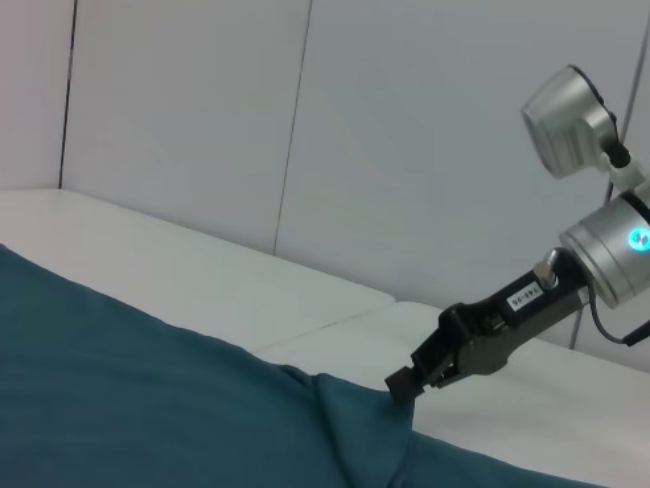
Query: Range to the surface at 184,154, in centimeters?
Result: Estimated at 110.8 cm.
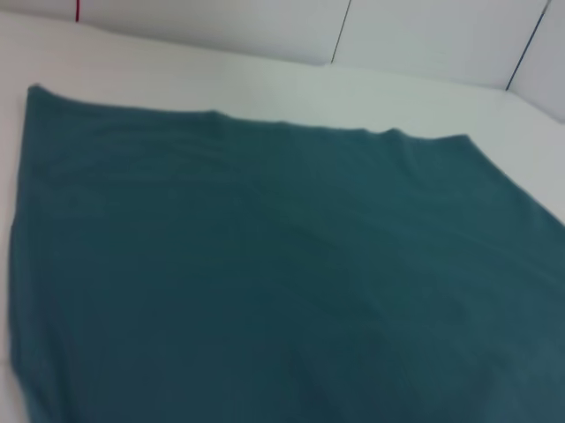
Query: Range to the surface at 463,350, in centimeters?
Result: Estimated at 36.5 cm.
